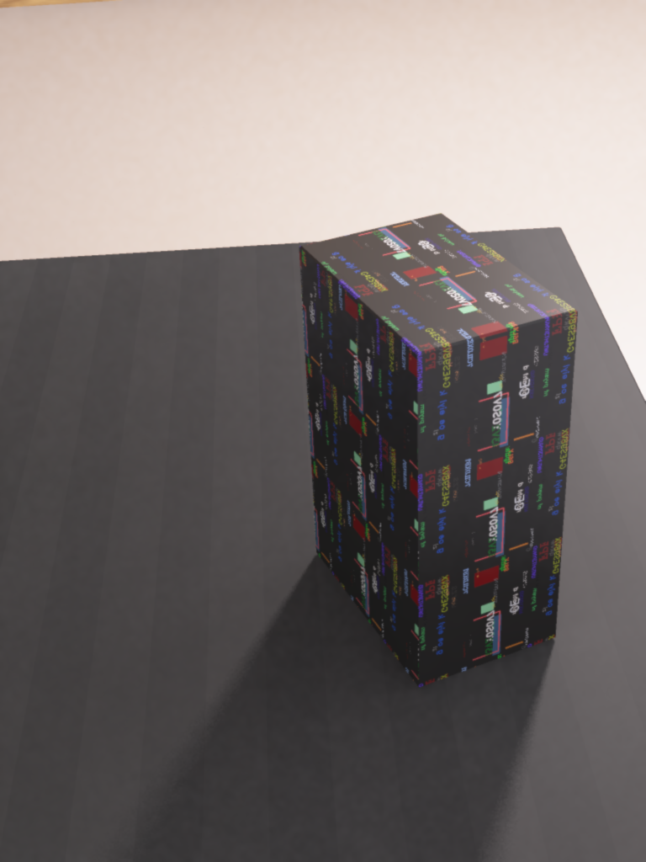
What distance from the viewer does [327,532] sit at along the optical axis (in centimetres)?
61.4

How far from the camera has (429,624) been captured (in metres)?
0.542

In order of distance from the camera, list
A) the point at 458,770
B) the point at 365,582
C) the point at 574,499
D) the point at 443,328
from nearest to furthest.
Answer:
1. the point at 443,328
2. the point at 458,770
3. the point at 365,582
4. the point at 574,499

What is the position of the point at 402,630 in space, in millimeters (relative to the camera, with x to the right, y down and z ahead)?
(33, 83, 558)

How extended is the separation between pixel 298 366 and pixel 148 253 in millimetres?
194

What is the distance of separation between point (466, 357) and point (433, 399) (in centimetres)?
1.9

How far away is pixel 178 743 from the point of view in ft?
1.764

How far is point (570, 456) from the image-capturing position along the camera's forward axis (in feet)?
2.286

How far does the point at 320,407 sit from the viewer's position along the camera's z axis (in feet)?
1.896

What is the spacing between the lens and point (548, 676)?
561 mm

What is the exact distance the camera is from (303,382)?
2.531 ft

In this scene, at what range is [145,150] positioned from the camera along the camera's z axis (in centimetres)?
277.7

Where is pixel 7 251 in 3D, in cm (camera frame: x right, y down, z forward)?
(-56.1, -32.0, 238.7)

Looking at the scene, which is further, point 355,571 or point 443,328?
point 355,571

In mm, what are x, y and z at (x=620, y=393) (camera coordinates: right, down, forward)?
(166, -21, 747)

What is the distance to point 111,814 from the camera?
509 millimetres

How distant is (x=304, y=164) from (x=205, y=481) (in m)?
2.058

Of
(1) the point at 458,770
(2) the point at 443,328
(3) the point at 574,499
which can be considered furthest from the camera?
(3) the point at 574,499

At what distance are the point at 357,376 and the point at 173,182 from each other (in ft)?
7.116

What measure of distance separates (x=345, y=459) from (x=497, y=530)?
74 mm

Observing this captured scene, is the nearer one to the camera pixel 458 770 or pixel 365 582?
pixel 458 770

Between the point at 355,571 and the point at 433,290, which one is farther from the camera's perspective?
the point at 355,571

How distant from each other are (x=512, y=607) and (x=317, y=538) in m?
0.111
